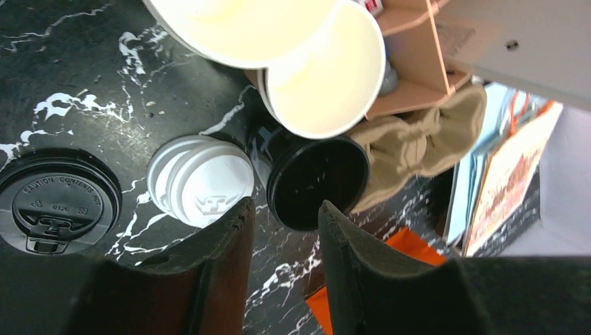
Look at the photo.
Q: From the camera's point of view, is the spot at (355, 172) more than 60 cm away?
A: no
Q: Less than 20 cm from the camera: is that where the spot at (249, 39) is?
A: yes
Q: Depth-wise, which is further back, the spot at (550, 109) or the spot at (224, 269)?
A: the spot at (550, 109)
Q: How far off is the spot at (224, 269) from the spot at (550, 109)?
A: 56.6 cm
